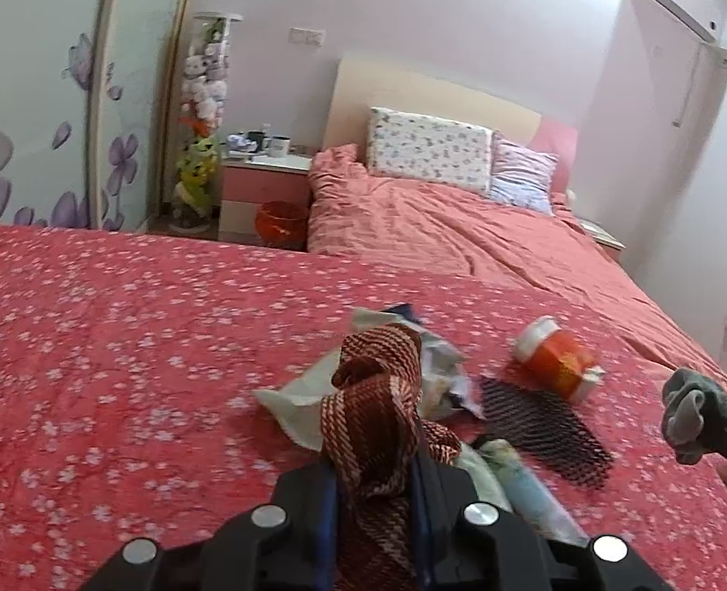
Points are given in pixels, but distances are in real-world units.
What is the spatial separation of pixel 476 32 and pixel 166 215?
1.971 meters

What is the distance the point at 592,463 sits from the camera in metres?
0.281

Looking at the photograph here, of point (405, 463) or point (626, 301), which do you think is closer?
point (405, 463)

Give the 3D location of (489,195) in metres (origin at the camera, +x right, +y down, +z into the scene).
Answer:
(0.648, -0.528, 2.098)

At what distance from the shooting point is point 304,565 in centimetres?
6.3

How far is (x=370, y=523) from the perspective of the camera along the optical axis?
0.294ft

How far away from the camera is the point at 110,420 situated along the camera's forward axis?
9.12 inches

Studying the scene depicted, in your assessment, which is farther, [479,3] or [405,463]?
[479,3]

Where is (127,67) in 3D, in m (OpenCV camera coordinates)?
(-0.936, -0.930, 1.318)

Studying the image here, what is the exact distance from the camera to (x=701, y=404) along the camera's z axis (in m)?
0.164

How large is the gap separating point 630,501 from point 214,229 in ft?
6.994

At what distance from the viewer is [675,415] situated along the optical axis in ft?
0.544

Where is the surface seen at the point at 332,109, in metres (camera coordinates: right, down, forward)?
(-0.159, -0.950, 2.022)

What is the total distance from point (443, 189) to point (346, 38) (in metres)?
0.954

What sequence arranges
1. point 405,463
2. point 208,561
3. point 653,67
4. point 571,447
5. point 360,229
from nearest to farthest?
point 208,561 < point 405,463 < point 571,447 < point 360,229 < point 653,67

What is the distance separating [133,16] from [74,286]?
1524 mm

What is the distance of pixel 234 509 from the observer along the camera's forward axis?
0.204m

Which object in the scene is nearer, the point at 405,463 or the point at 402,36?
the point at 405,463

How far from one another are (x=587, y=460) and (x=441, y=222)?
1.400 metres

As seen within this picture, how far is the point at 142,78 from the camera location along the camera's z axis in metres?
1.511

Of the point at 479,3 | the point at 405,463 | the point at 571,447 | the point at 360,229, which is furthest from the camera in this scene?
the point at 479,3

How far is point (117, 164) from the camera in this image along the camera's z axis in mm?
1499
